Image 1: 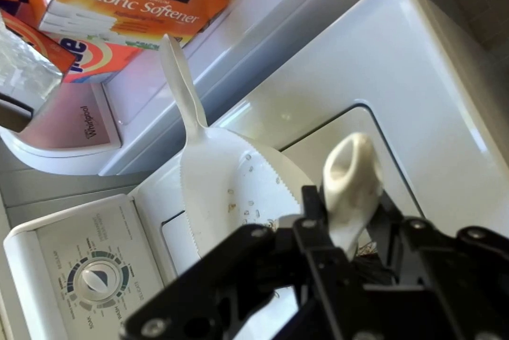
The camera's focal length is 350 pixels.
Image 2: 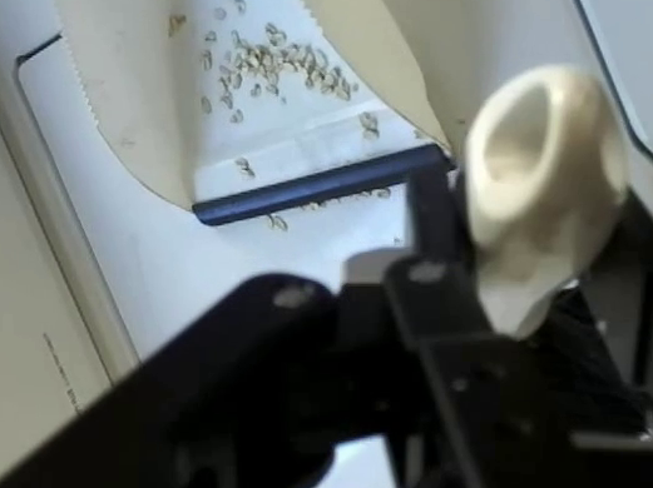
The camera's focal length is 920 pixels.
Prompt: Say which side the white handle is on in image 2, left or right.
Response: Right.

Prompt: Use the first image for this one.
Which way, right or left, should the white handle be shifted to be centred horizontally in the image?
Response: Right.

